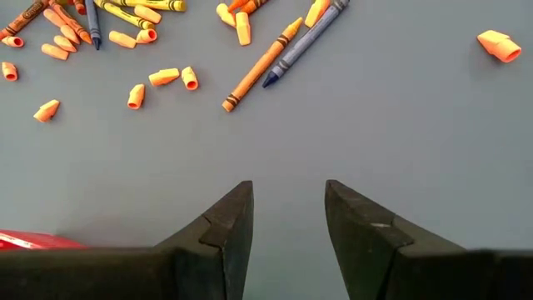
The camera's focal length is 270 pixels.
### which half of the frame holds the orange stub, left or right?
right

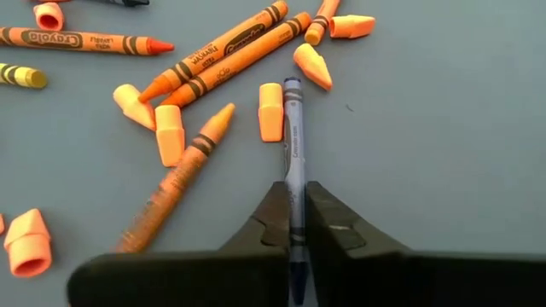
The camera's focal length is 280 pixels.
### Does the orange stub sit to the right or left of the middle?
left

